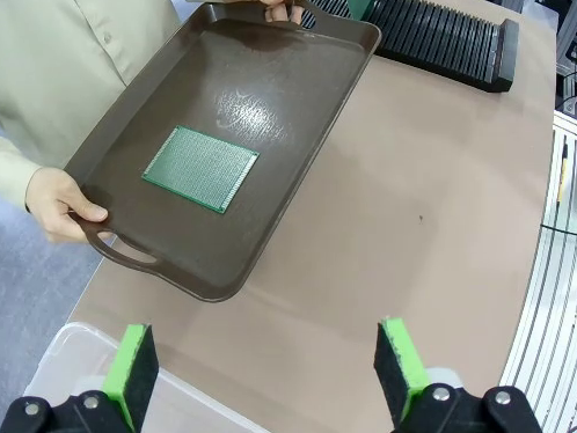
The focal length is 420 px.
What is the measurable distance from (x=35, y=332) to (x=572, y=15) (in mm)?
2536

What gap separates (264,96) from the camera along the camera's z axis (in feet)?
1.67

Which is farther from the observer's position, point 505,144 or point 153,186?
point 505,144

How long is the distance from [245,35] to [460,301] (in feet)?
1.58

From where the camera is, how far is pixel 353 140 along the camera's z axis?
64.5 cm

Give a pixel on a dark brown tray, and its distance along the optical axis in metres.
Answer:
(277,68), 0.524 metres

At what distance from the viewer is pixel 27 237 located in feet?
5.05

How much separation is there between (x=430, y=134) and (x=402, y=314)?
29.1 centimetres

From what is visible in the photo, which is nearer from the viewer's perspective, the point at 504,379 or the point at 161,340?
the point at 161,340

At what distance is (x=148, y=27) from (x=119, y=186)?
26.3 cm

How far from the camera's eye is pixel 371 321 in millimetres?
534

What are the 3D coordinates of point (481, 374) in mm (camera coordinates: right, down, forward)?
(259, 211, 492)

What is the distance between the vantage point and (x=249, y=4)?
550 millimetres

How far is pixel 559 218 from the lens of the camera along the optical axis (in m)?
0.70

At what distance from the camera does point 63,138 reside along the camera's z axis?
545mm

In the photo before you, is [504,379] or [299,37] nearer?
[299,37]

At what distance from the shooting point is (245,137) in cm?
49.0

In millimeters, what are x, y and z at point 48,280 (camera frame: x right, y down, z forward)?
(-949, 263, 1460)
